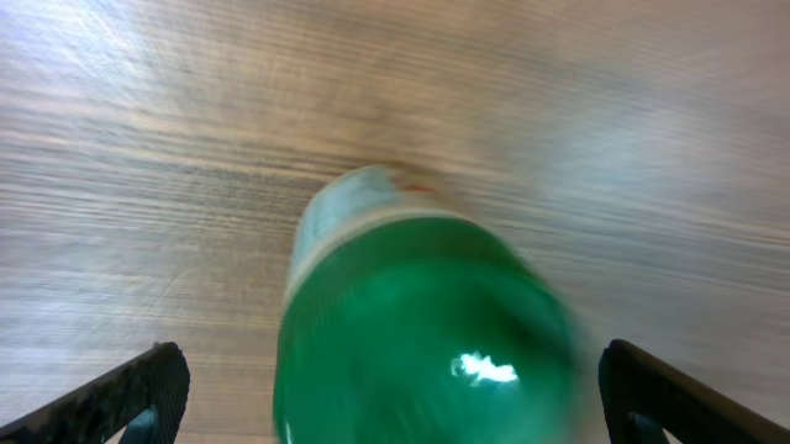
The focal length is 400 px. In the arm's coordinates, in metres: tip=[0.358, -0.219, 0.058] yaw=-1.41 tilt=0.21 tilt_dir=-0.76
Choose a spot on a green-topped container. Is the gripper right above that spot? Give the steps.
Green-topped container: pixel (420, 327)
Where the gripper would land: (364, 249)
Offset right in the picture ≈ 0.002 m
Offset up in the picture ≈ 0.022 m, ignoring height (the point only appears below the landing spot because of the viewpoint)
Picture right, in the arm's axes = (cos(yaw), sin(yaw)) = (cos(-1.41), sin(-1.41)) = (0.160, -0.987)
Picture up, in the arm's axes = (-sin(yaw), cos(yaw)) = (0.987, 0.160)
Move = offset right × picture right + offset up × picture up = 0.002 × (0.160, -0.987) + 0.022 × (0.987, 0.160) = (0.022, 0.002) m
Target = tip + move = (0.358, -0.219) + (0.022, 0.002) = (0.380, -0.217) m
Distance to move = √(0.022² + 0.002²) = 0.022 m
Lined up (within 0.02 m)? 0.022 ≥ 0.02, so no
